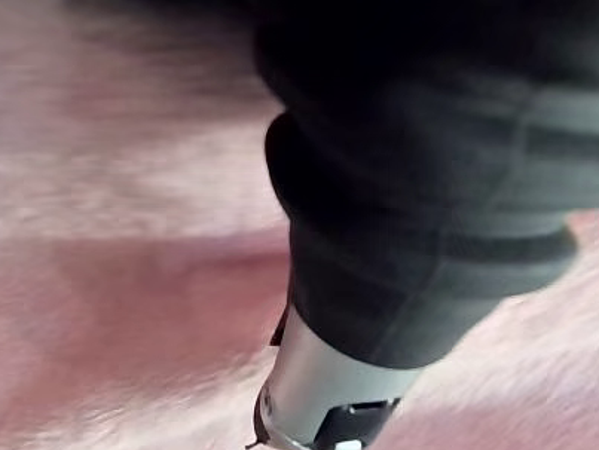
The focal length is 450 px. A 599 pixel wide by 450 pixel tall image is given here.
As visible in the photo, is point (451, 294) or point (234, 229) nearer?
point (451, 294)

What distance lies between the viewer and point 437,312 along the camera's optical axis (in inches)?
1.94

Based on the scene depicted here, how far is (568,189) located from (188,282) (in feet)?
0.226

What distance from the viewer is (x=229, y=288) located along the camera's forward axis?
0.091 meters

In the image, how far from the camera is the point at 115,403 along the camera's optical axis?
4.16 inches

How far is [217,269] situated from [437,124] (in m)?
0.050

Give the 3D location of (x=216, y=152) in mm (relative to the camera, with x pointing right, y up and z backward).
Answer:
(-18, 16, -96)

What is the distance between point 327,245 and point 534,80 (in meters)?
0.043

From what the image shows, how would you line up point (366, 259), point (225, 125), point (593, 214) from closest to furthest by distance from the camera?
point (366, 259) → point (225, 125) → point (593, 214)

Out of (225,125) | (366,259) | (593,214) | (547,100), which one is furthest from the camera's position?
(593,214)

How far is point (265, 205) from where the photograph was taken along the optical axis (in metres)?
0.093

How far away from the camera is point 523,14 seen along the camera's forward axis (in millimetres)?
64

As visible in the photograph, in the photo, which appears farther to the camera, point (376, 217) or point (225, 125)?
point (225, 125)

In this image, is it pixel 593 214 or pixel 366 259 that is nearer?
pixel 366 259

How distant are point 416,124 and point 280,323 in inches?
1.59

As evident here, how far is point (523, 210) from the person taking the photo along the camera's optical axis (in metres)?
0.066

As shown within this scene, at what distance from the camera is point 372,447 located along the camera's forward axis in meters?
0.125

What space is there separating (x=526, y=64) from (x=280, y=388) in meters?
0.057

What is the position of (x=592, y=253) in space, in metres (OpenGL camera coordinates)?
(0.070, -0.007, -0.113)

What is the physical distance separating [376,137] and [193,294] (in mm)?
53

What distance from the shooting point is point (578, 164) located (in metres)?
0.066

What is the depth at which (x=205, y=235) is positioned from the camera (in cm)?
9.3

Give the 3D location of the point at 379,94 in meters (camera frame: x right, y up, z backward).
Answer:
(0.012, 0.020, -0.073)
